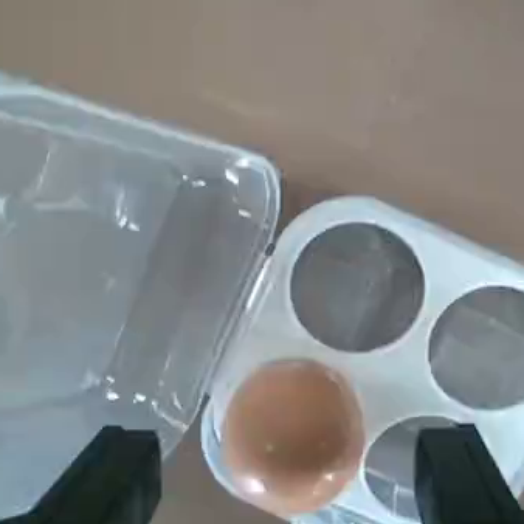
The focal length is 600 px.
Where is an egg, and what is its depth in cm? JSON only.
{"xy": [292, 422], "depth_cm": 16.5}
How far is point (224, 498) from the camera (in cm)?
22.6
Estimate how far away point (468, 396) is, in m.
0.20
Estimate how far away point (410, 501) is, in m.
0.20
